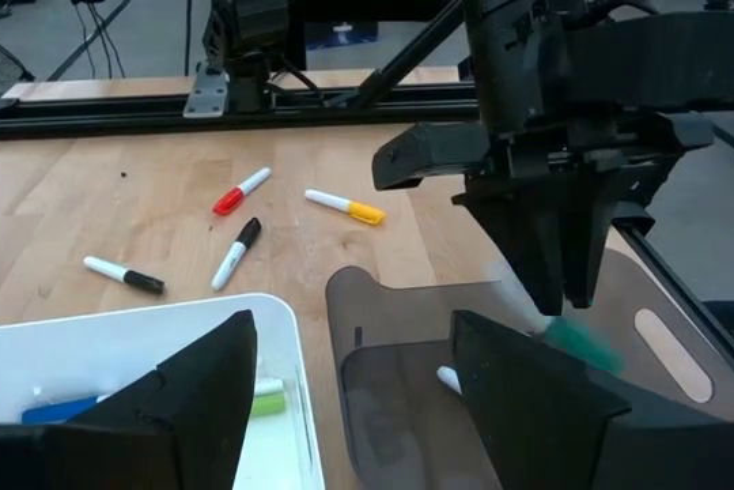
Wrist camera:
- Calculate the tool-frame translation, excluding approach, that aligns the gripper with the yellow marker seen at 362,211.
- 0.039 meters to the right / 0.056 meters down
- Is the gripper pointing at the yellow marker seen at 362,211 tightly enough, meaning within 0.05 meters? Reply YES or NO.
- NO
